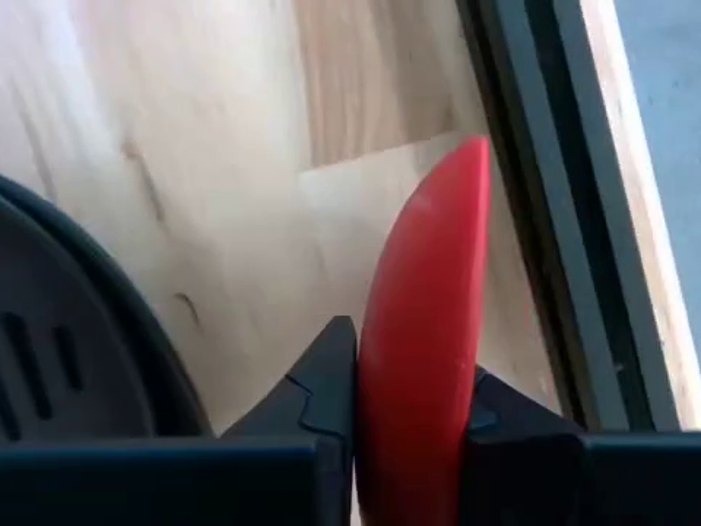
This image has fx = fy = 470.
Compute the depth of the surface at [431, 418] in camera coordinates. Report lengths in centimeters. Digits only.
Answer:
6
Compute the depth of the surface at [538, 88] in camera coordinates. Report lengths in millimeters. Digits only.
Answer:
118
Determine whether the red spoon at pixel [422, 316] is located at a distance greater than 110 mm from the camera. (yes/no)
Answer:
no
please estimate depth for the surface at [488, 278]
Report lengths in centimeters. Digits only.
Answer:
13
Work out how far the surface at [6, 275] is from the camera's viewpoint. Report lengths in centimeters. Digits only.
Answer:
9
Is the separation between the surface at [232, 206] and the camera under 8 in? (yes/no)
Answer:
yes
